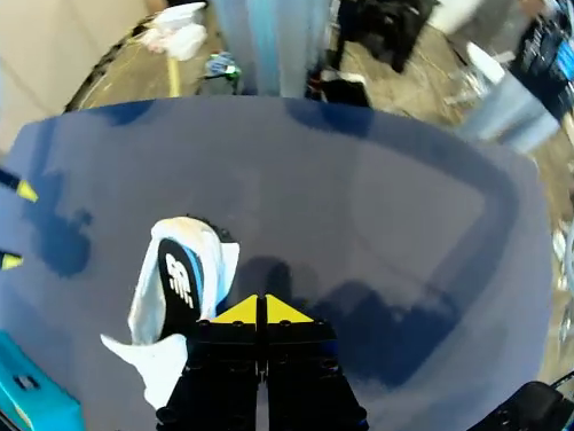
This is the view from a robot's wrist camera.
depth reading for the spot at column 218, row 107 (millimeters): 394
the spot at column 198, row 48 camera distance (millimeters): 1523
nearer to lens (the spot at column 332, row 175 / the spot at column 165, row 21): spot at column 332, row 175
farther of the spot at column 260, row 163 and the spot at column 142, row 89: spot at column 142, row 89
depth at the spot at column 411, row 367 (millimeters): 268
